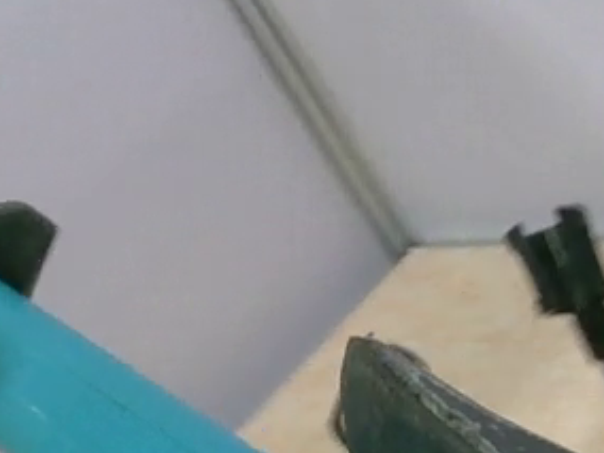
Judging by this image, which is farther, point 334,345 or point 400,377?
point 334,345

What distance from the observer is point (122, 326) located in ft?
2.962

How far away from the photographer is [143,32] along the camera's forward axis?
928 mm

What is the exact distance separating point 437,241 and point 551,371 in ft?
1.071

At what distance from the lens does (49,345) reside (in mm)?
199

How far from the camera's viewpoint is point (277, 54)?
100.6 cm

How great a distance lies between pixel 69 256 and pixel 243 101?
0.261 metres

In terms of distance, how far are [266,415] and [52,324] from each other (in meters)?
0.718

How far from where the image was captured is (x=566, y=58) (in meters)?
0.806

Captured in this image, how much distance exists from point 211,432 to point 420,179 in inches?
33.02

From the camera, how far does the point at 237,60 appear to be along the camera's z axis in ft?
3.255

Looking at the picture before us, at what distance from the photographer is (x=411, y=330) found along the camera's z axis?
90.0 centimetres

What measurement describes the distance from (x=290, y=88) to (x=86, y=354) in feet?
2.754

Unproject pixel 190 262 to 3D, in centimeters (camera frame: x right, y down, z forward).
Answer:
(-11.8, 3.7, 95.1)

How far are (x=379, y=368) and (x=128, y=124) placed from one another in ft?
2.667

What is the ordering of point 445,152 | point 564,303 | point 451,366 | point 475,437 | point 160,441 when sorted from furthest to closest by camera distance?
point 445,152 > point 451,366 > point 564,303 > point 160,441 > point 475,437

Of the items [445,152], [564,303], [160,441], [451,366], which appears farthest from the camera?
[445,152]

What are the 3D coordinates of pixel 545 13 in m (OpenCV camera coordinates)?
(0.193, -0.173, 0.792)

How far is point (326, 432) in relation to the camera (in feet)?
2.696

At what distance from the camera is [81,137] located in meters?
0.884

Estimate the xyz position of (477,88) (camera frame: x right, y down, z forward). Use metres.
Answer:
(0.157, -0.128, 0.890)

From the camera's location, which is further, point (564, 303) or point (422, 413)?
point (564, 303)

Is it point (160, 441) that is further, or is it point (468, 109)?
point (468, 109)
